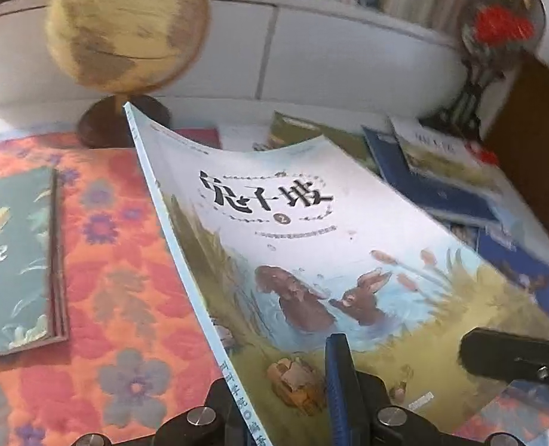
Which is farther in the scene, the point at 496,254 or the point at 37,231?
the point at 496,254

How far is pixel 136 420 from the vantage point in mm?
221

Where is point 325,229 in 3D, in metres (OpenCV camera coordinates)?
(0.027, 0.004, 0.197)

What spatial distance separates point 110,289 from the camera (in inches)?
11.52

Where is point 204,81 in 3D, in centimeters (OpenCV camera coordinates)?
(-11.5, -23.2, 56.1)

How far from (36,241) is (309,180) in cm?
24.8

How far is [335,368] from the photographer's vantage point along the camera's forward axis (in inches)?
3.78

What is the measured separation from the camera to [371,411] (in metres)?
0.08

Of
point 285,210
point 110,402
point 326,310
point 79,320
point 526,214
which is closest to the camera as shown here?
point 326,310

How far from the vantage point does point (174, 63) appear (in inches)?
15.39

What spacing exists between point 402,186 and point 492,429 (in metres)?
0.30

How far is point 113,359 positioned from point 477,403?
0.25 m

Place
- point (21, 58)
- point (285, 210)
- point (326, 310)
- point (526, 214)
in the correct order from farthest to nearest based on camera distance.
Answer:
point (526, 214), point (21, 58), point (285, 210), point (326, 310)

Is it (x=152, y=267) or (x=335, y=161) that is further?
(x=152, y=267)

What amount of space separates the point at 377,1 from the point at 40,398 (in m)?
0.72

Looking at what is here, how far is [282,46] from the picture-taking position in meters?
0.54

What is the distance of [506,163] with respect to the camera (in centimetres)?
65.2

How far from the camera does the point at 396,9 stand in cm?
55.1

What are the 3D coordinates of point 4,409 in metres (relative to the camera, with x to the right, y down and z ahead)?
(-0.209, 0.135, 0.195)

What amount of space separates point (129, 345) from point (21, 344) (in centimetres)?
9.0

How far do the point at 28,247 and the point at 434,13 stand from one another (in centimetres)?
71.5

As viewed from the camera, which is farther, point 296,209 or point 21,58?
point 21,58

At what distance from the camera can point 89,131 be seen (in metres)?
0.44
